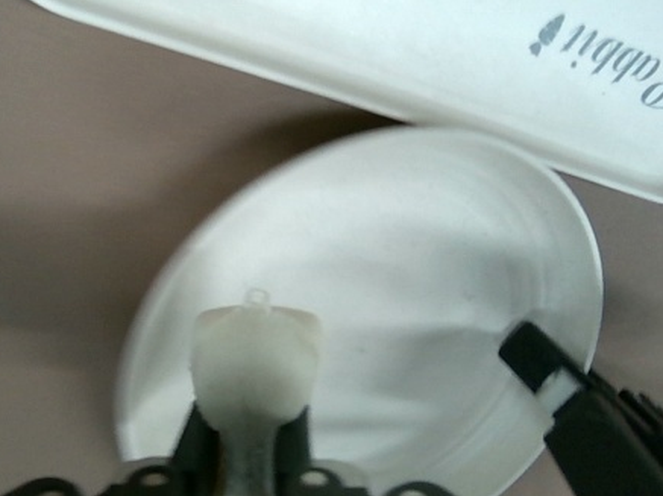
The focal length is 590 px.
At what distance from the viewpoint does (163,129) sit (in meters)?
0.189

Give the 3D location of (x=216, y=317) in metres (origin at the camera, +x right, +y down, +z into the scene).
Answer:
(-0.026, 0.015, 0.129)

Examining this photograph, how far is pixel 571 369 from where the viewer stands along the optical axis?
24.3 cm

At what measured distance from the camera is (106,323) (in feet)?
0.688

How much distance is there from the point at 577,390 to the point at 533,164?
0.091 meters

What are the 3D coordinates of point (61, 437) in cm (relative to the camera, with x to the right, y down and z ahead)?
(-10.5, 7.4, 22.2)

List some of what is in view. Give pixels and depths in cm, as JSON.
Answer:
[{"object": "bun", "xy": [248, 405], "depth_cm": 13.1}]

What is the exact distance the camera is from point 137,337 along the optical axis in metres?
0.201

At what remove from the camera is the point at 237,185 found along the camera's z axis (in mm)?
206

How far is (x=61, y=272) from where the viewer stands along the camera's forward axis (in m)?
0.196

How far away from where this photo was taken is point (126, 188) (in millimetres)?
193

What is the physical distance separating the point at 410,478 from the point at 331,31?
203 millimetres

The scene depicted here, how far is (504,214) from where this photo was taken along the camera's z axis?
0.234 meters

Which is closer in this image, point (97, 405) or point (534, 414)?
point (97, 405)

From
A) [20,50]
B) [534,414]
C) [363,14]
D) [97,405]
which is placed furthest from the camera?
[534,414]

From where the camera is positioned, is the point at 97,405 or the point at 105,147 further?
the point at 97,405

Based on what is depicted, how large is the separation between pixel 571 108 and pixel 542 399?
0.383 ft

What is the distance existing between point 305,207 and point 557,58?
0.112 meters
